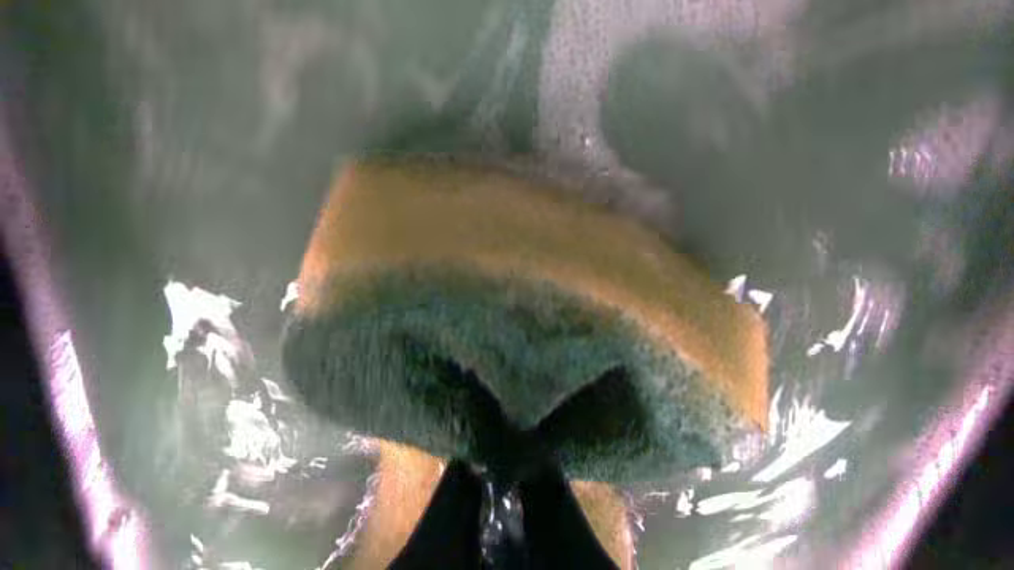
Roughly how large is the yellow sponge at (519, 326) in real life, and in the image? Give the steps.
True size ≈ 7.7 cm
Endpoints: (305, 262), (766, 401)
Size in pixels = √((766 - 305)² + (401 - 262)²) = 481 px
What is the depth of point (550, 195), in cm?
7.7
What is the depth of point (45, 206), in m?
0.083
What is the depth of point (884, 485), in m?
0.108
